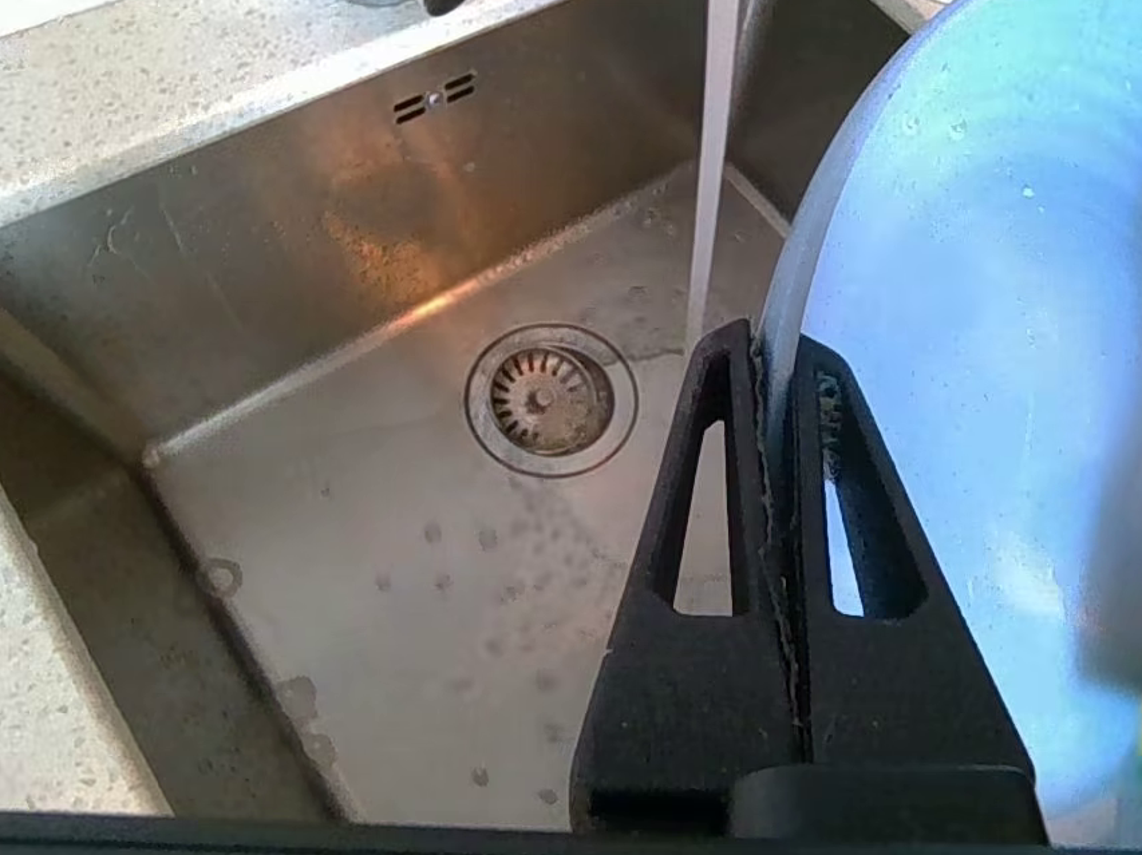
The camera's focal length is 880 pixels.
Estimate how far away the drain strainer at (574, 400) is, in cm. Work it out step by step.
Actual span ≈ 12.0 cm
Edges: (466, 400), (636, 400)
Span in pixels = 636 - 466 = 170 px
Depth = focal length × actual span / span in pixels = 880 × 12.0 / 170 = 62.1 cm
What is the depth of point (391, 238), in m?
0.564
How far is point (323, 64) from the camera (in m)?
0.445
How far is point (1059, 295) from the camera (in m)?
0.230
